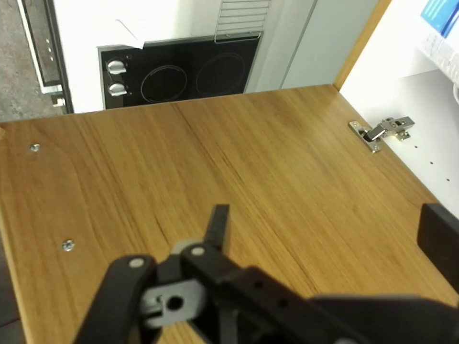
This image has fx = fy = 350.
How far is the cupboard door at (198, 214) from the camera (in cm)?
38.6
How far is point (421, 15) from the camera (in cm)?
47.5
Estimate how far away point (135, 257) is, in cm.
10.9
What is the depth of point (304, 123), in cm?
48.1
